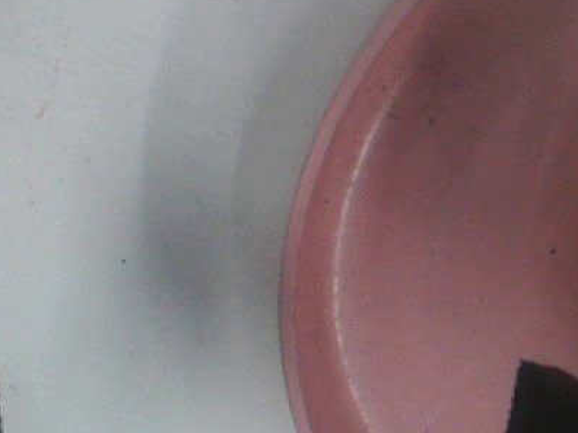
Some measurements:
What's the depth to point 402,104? It's 18.5 cm away.
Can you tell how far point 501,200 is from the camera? Somewhere near 19.5 cm.
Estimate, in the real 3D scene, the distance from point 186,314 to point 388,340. Around 5.5 cm, point to point.
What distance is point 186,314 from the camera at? Close to 19.0 cm.
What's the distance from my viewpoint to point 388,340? Close to 19.9 cm.
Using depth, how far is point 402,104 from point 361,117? My estimate is 1.1 cm.
